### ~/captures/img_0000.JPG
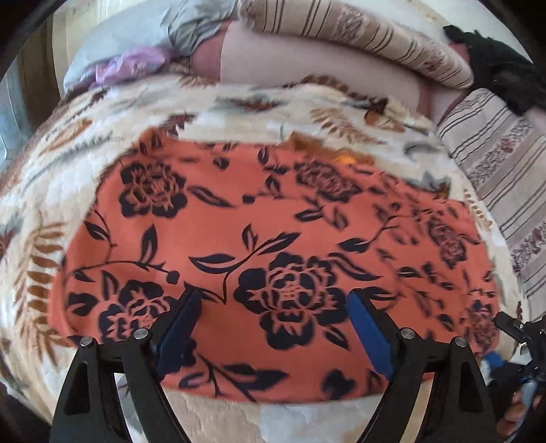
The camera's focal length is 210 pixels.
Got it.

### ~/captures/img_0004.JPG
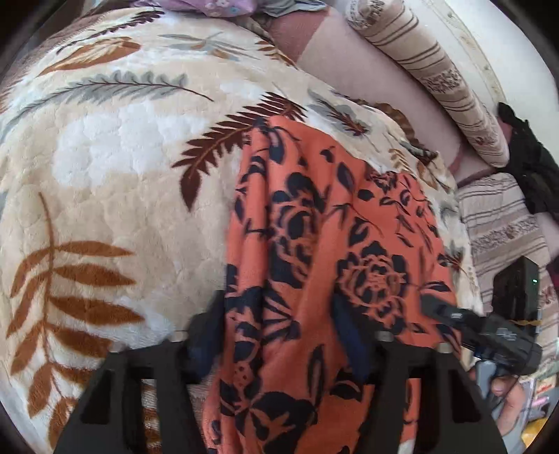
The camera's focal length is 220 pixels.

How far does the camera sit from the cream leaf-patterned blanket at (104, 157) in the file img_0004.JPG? Roughly 10.1 centimeters.
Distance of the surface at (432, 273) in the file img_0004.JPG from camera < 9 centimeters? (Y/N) N
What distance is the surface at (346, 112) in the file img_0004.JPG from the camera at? I'd estimate 33.3 centimeters.
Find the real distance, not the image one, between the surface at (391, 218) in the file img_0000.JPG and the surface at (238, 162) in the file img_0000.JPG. Approximately 16.7 centimeters.
